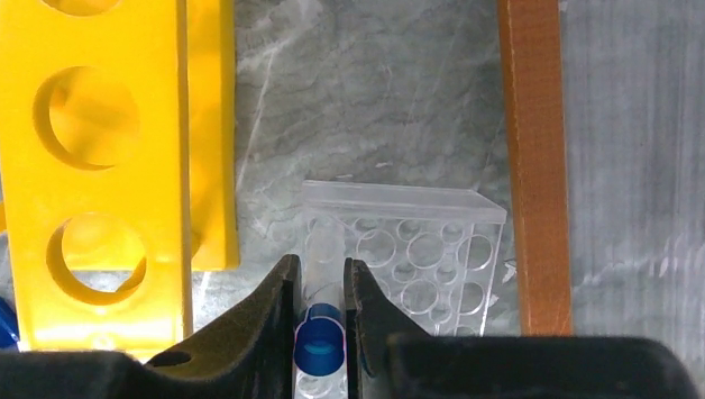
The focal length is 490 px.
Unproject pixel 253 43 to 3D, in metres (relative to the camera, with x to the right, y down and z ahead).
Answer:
(-0.039, -0.060, 0.188)

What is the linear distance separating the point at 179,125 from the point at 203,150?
0.079m

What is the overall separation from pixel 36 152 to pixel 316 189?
11.3 cm

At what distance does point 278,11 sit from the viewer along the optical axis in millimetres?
187

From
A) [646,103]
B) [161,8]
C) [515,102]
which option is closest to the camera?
[161,8]

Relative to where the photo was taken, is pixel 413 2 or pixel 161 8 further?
pixel 413 2

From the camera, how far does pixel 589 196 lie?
0.220m

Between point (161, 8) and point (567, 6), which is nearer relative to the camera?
point (161, 8)

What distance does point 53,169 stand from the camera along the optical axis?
0.104 m

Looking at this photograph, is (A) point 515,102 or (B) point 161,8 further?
(A) point 515,102

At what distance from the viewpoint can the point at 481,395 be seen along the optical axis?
32 millimetres

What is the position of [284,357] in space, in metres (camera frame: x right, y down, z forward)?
(-0.014, 0.032, 0.098)

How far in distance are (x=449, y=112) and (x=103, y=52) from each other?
13.9 centimetres

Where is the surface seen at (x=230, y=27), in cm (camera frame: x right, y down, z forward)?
(-4.5, -6.4, 18.0)

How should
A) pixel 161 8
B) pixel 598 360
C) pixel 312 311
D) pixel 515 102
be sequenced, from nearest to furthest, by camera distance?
pixel 598 360
pixel 161 8
pixel 312 311
pixel 515 102

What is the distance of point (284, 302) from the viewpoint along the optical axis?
0.372 feet

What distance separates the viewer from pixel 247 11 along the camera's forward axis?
0.185 metres

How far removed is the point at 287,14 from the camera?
188 mm

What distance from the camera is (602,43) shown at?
203 millimetres

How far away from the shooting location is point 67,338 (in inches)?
4.45

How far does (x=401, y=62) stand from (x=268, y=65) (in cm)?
5.3

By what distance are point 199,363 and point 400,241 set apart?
0.461 feet

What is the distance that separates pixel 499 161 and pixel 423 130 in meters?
0.036
